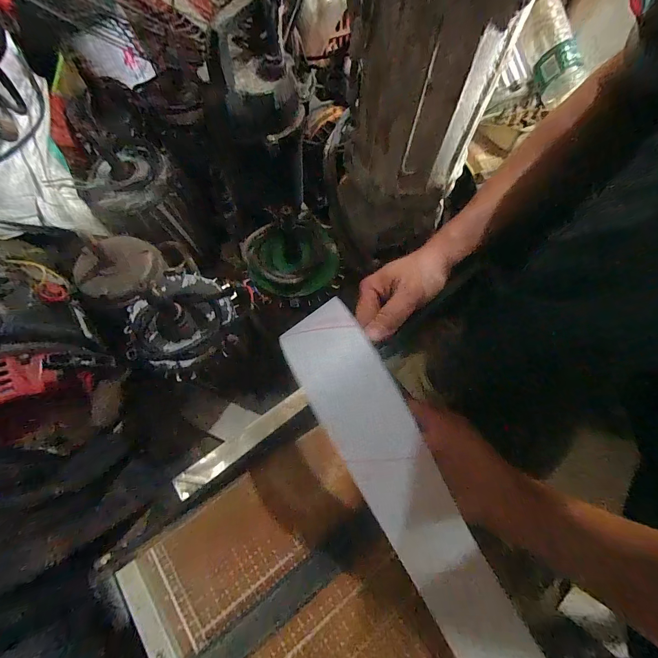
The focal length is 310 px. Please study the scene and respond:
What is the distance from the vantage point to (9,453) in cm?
40.7

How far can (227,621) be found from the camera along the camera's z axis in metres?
0.271

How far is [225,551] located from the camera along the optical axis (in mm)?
292

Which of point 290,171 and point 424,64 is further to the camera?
point 290,171

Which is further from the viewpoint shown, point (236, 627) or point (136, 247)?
point (136, 247)

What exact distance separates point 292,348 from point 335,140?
40.2 cm

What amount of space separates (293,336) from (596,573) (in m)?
0.279

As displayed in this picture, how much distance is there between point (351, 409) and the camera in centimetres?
23.6

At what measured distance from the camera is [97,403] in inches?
19.08

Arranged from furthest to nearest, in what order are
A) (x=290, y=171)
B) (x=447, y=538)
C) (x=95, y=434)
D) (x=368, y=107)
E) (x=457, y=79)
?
(x=290, y=171)
(x=95, y=434)
(x=368, y=107)
(x=457, y=79)
(x=447, y=538)

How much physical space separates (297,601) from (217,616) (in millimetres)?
70

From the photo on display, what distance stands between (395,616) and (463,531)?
0.346 feet

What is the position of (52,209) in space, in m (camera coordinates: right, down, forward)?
(-0.387, -0.167, 0.440)

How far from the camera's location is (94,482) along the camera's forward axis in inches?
17.22

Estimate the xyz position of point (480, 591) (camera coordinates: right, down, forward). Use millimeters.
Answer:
(122, 211, 252)

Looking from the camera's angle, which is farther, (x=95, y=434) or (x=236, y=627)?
(x=95, y=434)

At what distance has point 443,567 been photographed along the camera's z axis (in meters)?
0.253

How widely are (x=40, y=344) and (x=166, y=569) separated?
29.8cm

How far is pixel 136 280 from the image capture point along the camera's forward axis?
44.6 centimetres

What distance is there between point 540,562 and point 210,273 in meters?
0.643

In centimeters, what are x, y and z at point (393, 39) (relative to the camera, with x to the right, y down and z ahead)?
(6.5, -28.9, 31.4)

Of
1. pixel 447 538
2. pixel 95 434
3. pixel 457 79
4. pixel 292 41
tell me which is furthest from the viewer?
pixel 292 41

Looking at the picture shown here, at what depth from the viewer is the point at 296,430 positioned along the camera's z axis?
1.112 feet
